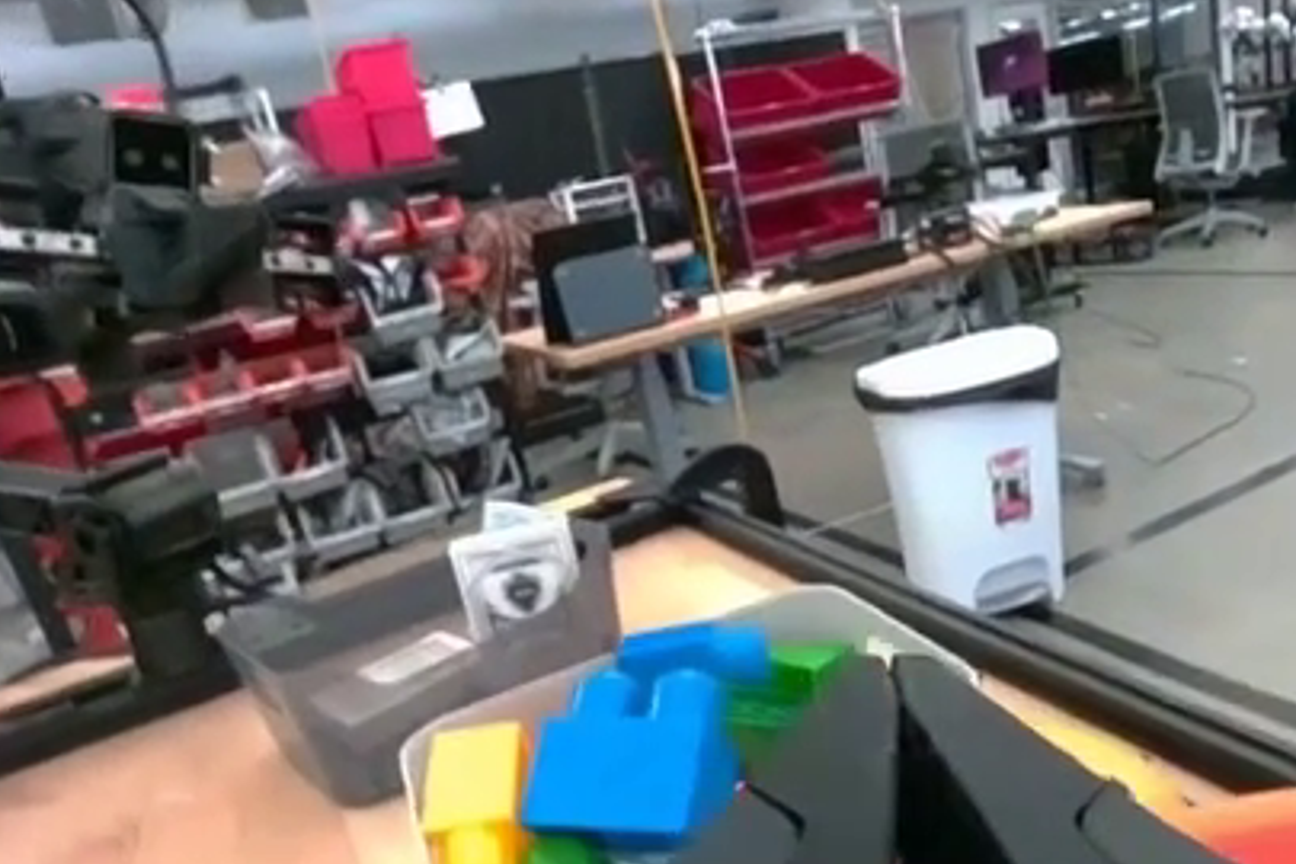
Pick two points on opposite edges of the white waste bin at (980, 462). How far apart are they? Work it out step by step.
True span ≈ 39.9 cm
Edge pixels: (886, 470), (1062, 467)
Apparent span = √((1062 - 886)² + (470 - 467)²) = 176 px
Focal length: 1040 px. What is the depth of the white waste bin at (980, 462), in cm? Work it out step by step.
Depth = focal length × true span / apparent span = 1040 × 39.9 / 176 = 235.8 cm
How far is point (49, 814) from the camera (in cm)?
57.6
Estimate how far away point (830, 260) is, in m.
2.678
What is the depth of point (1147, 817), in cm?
6.9
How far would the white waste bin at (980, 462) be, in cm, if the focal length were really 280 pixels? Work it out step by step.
Depth = focal length × true span / apparent span = 280 × 39.9 / 176 = 63.5 cm
